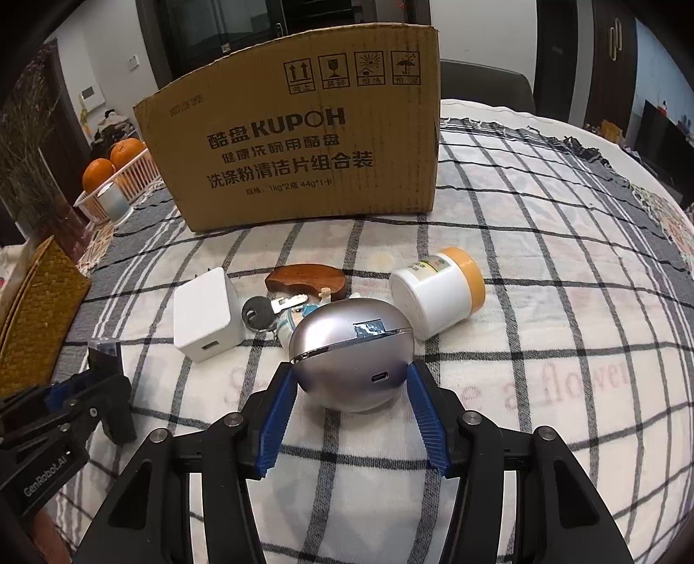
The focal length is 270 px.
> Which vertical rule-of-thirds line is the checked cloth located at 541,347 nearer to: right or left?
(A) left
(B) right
(B)
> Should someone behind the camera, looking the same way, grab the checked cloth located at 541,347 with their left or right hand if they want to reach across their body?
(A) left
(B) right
(A)
